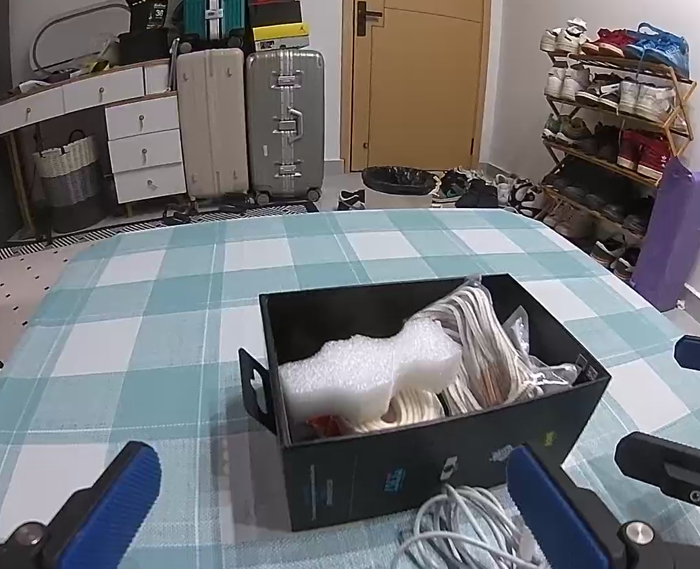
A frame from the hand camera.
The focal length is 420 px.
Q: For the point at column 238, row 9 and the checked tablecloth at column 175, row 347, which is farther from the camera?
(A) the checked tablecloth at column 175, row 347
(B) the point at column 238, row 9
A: (B)
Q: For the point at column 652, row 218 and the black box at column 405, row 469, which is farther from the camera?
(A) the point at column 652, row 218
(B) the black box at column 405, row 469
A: (A)
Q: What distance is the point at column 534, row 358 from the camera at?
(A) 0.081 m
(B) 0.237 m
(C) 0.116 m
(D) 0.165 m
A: (B)
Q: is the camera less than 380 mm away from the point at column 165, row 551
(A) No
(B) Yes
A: (B)
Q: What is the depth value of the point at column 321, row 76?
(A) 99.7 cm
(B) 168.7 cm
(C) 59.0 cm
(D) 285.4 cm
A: (B)
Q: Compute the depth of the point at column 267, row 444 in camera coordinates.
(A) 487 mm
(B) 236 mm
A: (B)
